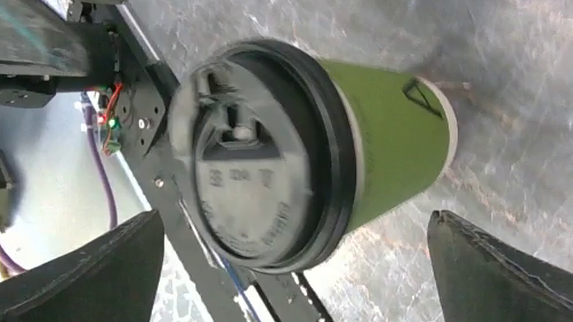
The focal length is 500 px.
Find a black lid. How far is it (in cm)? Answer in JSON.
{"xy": [253, 128], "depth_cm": 17.4}
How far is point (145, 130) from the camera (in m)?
0.443
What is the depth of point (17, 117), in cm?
69.4
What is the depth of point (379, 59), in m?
0.272
